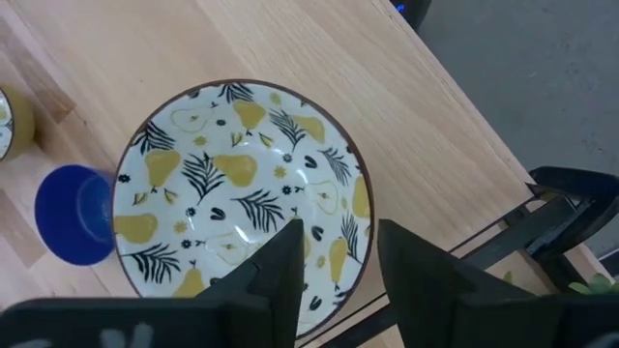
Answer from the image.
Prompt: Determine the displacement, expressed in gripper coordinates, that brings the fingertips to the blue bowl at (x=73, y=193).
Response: 30.9 cm left, 10.3 cm down, 26.3 cm forward

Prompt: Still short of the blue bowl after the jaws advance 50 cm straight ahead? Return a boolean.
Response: false

